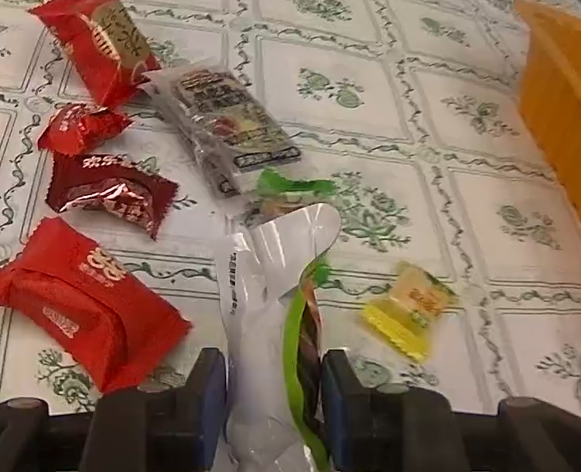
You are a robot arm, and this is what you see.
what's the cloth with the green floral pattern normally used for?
it's normally used to cover and protect a table.
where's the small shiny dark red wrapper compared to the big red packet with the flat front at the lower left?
it's just above the big red packet, on the left side of the photo.
What's the distance to point (441,59) from the camera position? Say it as you would aloud.
thirty-seven centimetres
Tell me the distance from the viewpoint to the yellow candy @ (412,308). Say it as you would aloud.
twenty-three centimetres
Verify: the grey packet @ (225,113) has smaller depth from the camera than point (279,244).
no
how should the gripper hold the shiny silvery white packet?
gently, without crushing or tearing it
